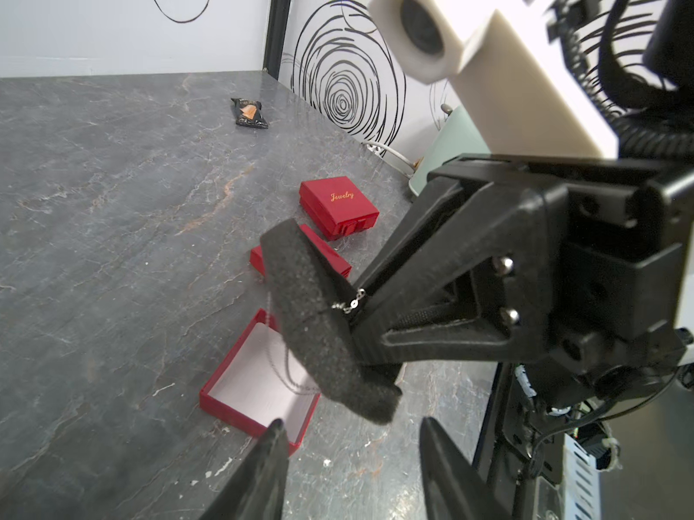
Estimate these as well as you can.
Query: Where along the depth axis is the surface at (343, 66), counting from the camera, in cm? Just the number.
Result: 64.9
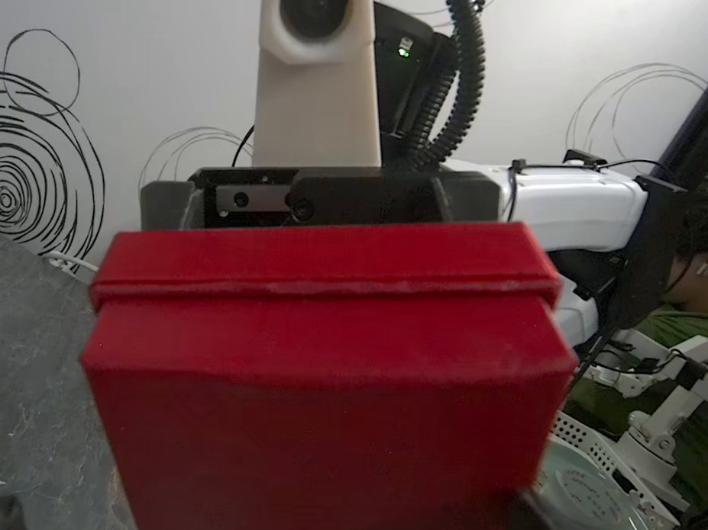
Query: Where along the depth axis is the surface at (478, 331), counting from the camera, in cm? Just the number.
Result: 9.6
